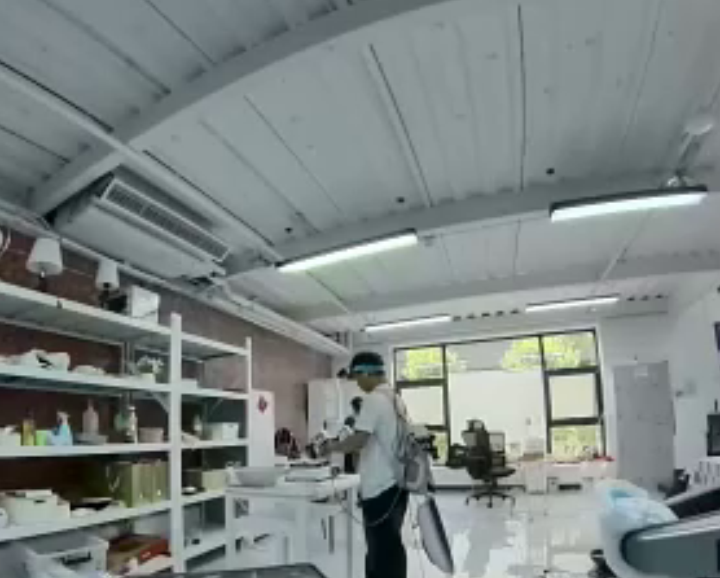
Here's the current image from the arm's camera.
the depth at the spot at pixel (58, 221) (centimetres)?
Around 234.0 cm

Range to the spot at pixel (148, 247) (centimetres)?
Around 281.0 cm

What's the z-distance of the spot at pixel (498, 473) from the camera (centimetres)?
Around 495.3 cm

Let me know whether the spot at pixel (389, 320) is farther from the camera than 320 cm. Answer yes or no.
Yes

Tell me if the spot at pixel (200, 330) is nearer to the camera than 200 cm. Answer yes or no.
No

